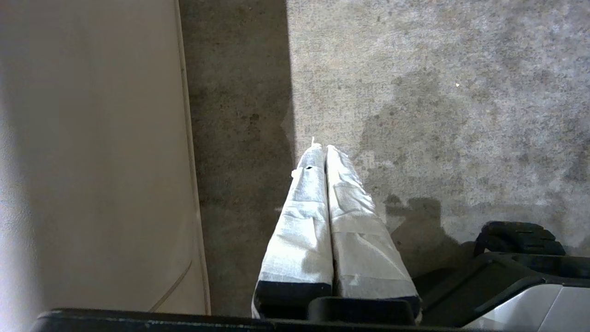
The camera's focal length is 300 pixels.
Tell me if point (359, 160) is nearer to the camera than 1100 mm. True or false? true
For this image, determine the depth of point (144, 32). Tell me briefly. From where the picture was taken, point (144, 32) is about 262 mm away.
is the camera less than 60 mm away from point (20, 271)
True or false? false
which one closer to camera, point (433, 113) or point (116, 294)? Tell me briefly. Checking point (433, 113) against point (116, 294), the one with less depth is point (116, 294).
